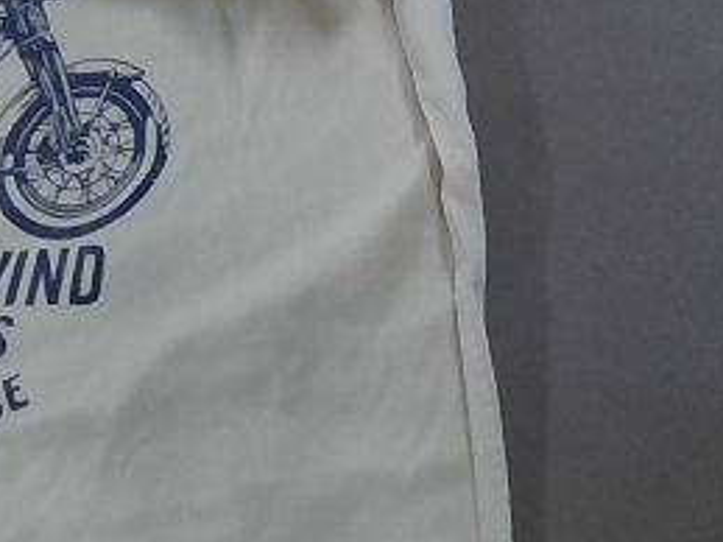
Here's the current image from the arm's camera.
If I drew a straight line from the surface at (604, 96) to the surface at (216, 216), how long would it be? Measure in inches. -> 4.2
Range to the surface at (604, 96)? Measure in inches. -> 13.3
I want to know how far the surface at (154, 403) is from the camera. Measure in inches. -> 12.8
